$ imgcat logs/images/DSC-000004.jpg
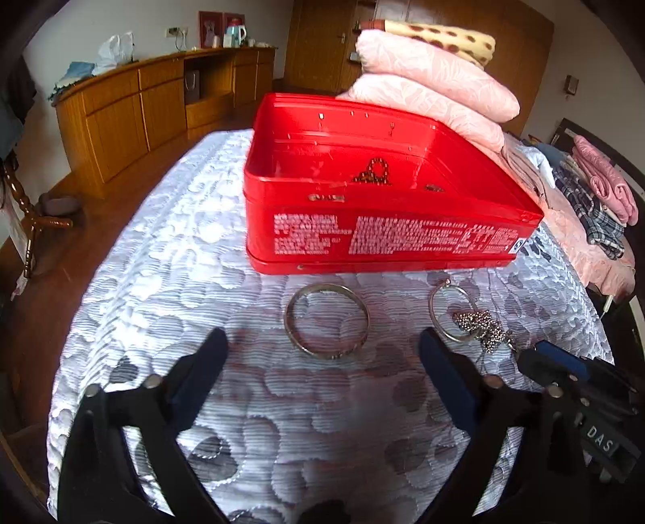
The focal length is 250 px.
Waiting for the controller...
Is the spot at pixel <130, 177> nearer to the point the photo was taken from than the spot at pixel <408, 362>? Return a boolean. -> false
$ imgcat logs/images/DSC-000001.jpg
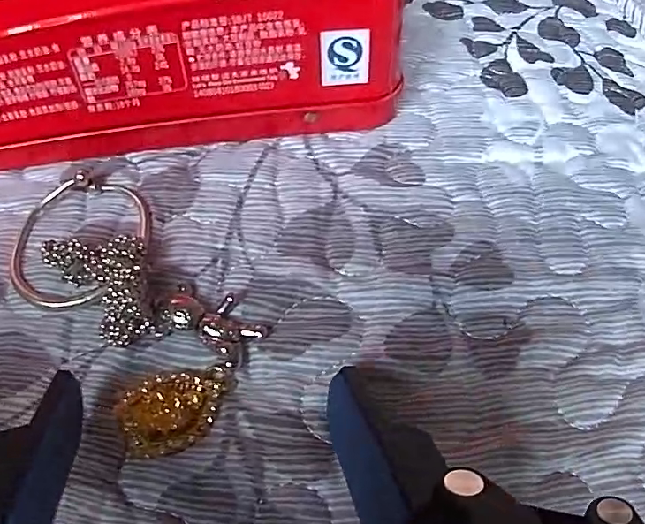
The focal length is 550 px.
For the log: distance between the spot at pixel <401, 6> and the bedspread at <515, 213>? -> 72mm
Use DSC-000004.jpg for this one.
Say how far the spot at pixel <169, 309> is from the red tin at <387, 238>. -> 138mm
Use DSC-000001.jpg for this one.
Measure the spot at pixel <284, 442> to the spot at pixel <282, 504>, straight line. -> 15mm
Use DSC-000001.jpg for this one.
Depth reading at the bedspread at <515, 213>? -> 163mm
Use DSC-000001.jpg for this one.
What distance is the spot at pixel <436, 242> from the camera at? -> 156mm
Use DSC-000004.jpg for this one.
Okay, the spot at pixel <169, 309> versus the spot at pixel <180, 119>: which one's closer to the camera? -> the spot at pixel <169, 309>
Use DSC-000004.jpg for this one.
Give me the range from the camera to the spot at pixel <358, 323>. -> 142mm
